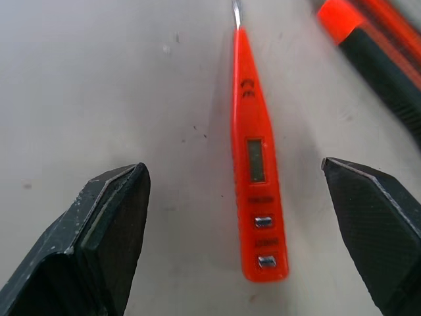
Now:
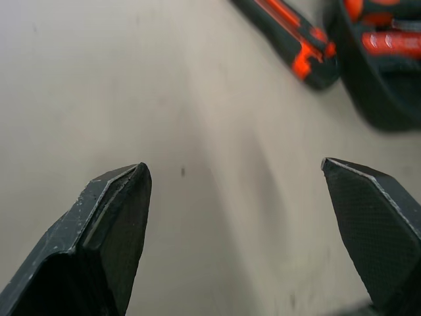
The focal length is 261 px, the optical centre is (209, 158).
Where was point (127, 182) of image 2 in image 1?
on the gripper
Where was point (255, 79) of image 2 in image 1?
hidden
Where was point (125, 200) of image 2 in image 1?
on the gripper
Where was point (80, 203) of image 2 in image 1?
on the gripper
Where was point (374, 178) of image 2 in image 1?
on the gripper
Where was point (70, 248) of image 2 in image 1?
on the gripper
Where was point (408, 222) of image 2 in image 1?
on the gripper
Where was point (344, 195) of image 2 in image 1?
on the gripper
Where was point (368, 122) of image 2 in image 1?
out of view
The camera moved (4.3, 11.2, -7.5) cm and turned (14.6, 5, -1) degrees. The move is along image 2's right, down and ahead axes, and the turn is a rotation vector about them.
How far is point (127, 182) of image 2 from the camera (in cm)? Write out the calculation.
Same point in image 1: it moves with the camera, so can't triangulate
Depth ≈ 7.6 cm
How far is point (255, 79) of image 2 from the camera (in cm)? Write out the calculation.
Same point in image 1: hidden, so can't triangulate
Depth ≈ 18.1 cm
